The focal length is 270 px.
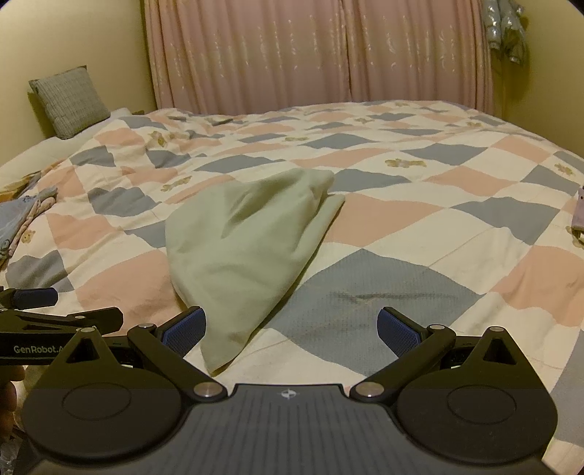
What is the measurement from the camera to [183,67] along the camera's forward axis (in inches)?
61.90

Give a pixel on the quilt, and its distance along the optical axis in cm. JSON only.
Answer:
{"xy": [420, 284], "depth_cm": 21.1}

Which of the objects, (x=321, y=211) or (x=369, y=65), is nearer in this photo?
(x=321, y=211)

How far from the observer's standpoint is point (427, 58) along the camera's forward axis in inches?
54.93

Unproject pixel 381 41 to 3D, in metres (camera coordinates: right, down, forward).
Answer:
(0.614, -1.418, 1.397)

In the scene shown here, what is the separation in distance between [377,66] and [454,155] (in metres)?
1.465

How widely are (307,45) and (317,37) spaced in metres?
0.094

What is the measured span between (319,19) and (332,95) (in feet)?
1.910

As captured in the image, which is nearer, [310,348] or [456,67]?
[310,348]

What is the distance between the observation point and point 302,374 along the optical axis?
0.175m

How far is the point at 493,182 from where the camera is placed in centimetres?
40.1

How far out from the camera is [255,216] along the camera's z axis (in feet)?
0.996

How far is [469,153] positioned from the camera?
49.8 centimetres

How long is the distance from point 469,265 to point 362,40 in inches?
74.49

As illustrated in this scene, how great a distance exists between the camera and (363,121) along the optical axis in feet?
2.969

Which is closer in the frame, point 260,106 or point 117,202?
point 117,202

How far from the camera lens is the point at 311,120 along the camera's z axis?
37.32 inches

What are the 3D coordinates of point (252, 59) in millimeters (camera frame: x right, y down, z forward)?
(-266, -1315, 1544)
